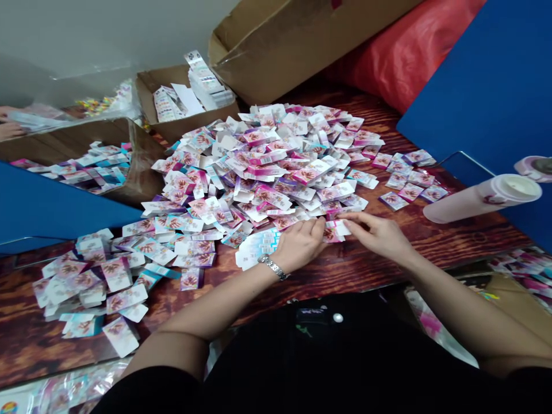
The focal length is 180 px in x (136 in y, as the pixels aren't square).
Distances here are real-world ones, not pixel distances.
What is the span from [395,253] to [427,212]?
0.868 ft

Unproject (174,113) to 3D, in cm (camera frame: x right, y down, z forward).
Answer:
(-34.6, -41.9, 61.9)

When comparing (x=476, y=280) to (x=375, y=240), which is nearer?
(x=375, y=240)

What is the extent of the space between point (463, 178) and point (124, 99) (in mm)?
1132

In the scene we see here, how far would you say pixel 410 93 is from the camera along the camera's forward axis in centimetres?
49.0

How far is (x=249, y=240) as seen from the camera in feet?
1.42

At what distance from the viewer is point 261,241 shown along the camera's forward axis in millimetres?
426

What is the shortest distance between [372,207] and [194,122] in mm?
593

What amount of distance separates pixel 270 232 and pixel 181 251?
0.693ft

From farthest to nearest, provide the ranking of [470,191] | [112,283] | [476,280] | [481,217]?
[476,280] → [481,217] → [112,283] → [470,191]

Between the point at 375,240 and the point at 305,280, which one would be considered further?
the point at 305,280

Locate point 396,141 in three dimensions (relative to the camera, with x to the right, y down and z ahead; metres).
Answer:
(0.383, -0.275, 0.559)

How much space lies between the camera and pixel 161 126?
52.4cm

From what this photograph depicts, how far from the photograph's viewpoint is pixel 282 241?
13.10 inches

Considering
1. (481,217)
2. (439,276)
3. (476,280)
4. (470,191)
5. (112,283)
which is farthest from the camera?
(476,280)

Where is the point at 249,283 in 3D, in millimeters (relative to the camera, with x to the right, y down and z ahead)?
(-42, 161, 285)

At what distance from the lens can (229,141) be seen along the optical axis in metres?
0.44

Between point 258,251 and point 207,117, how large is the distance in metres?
0.52

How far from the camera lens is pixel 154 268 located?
398mm

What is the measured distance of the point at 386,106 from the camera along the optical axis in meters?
0.64

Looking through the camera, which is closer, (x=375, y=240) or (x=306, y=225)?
(x=375, y=240)

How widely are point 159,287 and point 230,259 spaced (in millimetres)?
184

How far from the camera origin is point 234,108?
541 millimetres
